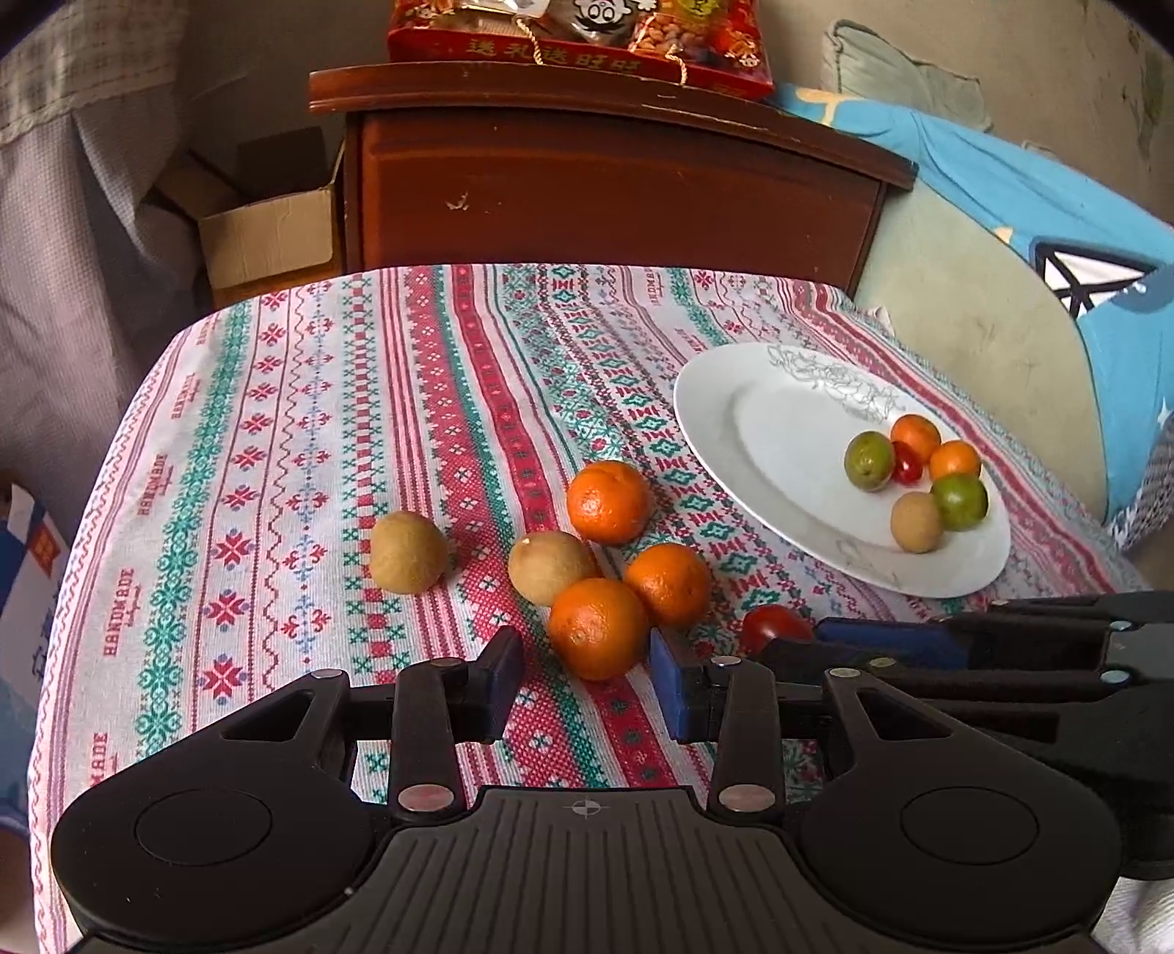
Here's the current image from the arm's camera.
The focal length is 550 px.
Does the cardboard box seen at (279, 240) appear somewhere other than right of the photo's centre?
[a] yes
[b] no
a
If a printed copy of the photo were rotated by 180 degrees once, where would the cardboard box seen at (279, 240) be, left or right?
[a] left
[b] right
b
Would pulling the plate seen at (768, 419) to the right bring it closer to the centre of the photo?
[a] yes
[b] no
b
